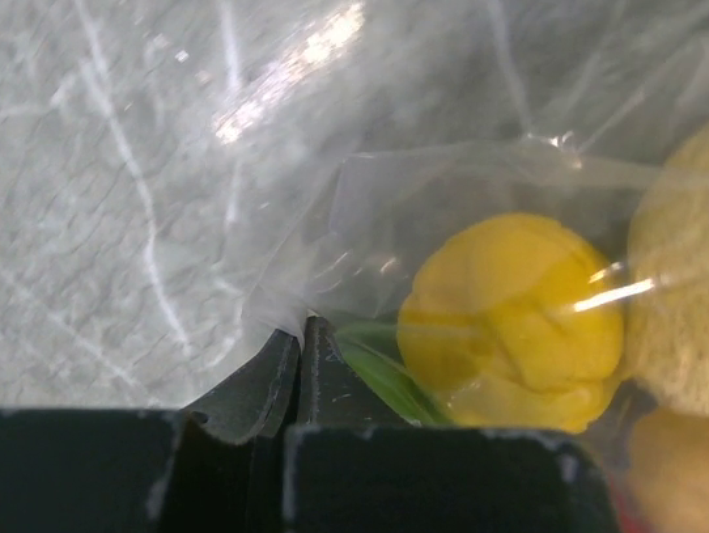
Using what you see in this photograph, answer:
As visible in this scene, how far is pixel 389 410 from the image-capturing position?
83 millimetres

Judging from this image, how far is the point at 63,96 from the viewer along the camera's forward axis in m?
0.162

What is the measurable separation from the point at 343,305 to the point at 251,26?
93mm

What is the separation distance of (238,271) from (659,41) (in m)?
0.146

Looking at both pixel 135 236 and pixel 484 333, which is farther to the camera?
pixel 135 236

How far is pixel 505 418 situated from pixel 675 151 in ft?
0.304

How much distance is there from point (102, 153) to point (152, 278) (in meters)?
0.048

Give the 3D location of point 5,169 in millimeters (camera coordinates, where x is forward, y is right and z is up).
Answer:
(175, -125, 35)

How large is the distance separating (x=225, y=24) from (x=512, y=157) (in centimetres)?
9.5

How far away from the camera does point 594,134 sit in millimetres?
153

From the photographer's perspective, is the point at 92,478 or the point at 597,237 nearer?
the point at 92,478

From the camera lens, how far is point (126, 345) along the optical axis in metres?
0.204

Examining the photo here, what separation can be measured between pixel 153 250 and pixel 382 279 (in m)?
0.084

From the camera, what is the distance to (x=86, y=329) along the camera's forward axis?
0.202 meters

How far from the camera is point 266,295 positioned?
18.6 centimetres

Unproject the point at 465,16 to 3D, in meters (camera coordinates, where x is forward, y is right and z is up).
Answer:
(0.143, 0.031, 0.069)

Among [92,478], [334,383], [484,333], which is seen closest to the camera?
[92,478]

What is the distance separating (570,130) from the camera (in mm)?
153

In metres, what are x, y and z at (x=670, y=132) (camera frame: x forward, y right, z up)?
(0.151, 0.091, 0.039)

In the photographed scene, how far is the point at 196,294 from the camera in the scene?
19.0 centimetres

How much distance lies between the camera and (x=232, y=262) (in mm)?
183

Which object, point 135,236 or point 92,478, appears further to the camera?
point 135,236

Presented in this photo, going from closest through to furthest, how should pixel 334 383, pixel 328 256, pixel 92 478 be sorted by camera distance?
1. pixel 92 478
2. pixel 334 383
3. pixel 328 256
